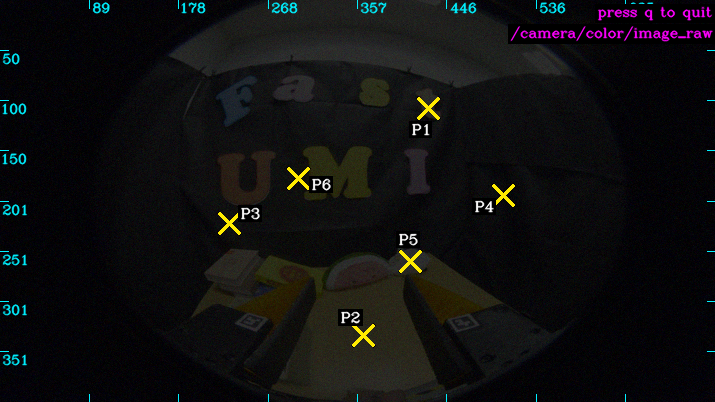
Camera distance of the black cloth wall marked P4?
Around 87.9 cm.
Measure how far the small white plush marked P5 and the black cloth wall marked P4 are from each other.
Around 77.9 cm.
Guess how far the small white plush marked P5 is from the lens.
Around 74.6 cm.
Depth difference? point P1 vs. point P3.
Around 24.3 cm.
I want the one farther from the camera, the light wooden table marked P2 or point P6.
Point P6.
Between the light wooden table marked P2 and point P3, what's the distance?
Around 88.2 cm.
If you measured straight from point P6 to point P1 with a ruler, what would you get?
Around 100.6 cm.
